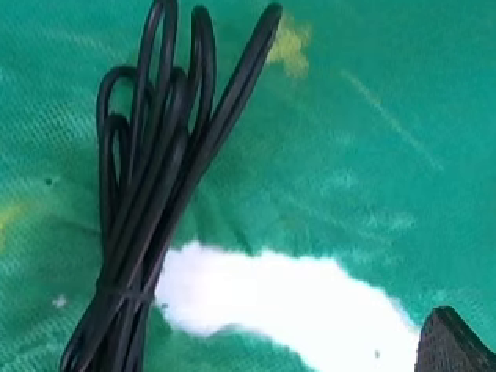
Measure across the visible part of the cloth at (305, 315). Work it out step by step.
Physical span: about 2.4 cm
Edge pixels: (289, 352), (332, 258)
Span in the image = sqrt((332 - 289)^2 + (352 - 258)^2) = 103 px
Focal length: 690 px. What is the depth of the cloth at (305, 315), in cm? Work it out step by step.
Depth = focal length * physical span / span in the image = 690 * 2.4 / 103 = 16.1 cm
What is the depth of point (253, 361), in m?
0.158
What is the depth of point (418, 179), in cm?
16.2
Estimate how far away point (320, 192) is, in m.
0.157
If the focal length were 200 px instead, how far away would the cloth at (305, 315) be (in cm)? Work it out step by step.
Depth = focal length * physical span / span in the image = 200 * 2.4 / 103 = 4.7 cm
